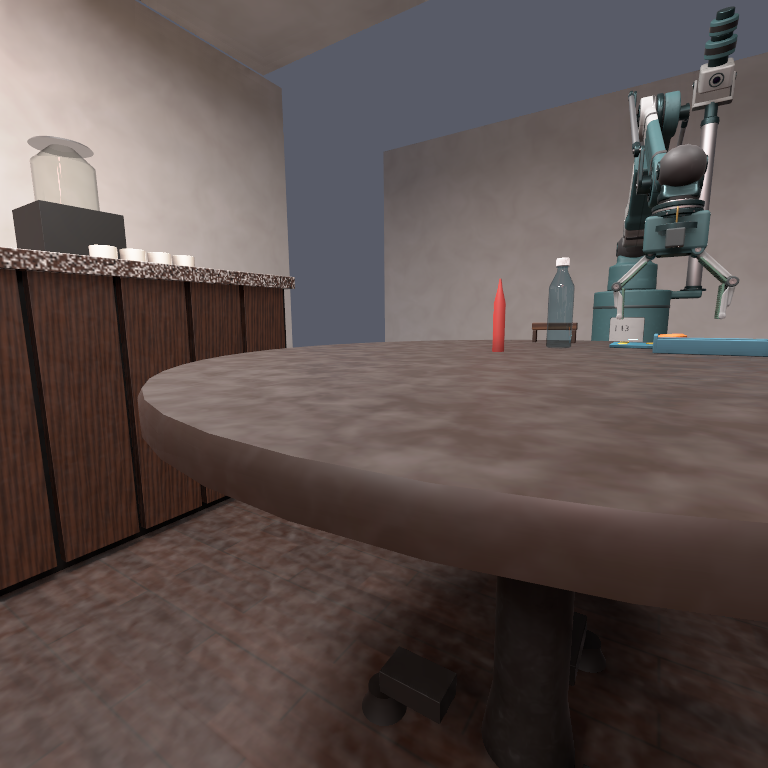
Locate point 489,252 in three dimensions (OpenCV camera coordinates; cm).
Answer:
(141.7, -176.6, 568.0)

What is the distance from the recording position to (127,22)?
3.251 metres

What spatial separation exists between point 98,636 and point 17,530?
45.7cm

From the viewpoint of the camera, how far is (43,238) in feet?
6.254

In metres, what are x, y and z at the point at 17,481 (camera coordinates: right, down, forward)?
(-1.127, 0.300, 1.300)

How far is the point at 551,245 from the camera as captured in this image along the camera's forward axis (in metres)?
5.255

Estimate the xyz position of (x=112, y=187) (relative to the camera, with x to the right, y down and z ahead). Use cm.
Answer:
(-208.7, -151.0, 325.1)

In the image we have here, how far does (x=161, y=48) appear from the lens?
347.8 centimetres

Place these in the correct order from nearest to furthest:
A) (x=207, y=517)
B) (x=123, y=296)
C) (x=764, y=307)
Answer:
(x=123, y=296)
(x=207, y=517)
(x=764, y=307)

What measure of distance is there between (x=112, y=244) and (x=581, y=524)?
8.440ft

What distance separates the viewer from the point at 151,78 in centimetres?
343.0

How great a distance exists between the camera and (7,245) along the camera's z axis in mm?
2758

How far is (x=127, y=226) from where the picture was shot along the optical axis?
3.363 m

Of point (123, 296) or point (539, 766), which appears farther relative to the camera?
point (123, 296)

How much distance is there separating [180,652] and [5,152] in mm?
3319

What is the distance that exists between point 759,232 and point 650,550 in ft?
18.605

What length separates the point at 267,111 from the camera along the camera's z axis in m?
4.425

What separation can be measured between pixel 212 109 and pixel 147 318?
3.320m

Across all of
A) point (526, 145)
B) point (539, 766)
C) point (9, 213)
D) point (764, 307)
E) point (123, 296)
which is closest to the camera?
point (539, 766)

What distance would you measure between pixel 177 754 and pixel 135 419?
1.092m

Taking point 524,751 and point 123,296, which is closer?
point 524,751

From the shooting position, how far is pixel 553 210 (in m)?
5.189

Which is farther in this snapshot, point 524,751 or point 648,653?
point 648,653
